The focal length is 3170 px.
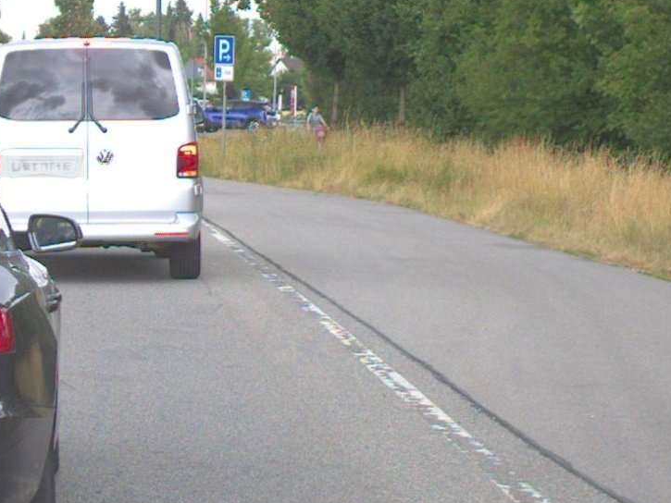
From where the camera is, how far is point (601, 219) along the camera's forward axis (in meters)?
38.8

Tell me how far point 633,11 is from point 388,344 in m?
34.0

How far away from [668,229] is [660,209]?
2.10 m

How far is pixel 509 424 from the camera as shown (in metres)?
14.9

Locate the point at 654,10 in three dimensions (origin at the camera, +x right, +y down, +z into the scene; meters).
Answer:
(5.02, -3.77, 50.20)

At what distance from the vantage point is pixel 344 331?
804 inches

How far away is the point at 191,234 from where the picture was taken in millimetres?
24903

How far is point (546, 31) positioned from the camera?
54713mm

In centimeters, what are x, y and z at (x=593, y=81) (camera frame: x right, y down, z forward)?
(433, -284, 5354)

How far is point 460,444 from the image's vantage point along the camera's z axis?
14.0 meters

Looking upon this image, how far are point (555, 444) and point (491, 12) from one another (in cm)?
5048

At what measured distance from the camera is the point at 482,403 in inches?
621

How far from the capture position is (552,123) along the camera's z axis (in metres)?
53.8

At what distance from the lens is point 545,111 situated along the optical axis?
182ft

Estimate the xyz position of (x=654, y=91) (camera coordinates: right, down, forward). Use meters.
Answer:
(5.03, -2.52, 50.39)

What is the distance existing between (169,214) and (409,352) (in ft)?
21.1
